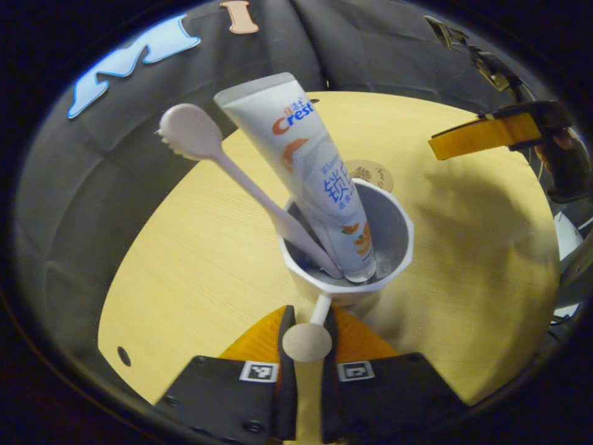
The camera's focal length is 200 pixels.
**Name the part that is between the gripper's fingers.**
a pale handle with a rounded end

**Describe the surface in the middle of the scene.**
a light wooden tabletop

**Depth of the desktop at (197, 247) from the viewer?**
30.3 cm

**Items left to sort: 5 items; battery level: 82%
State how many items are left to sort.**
There are 5 items left to sort.

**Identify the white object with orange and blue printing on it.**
It is a tube of Crest toothpaste.

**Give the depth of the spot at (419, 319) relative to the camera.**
17.6 cm

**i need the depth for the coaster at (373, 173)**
31.3 cm

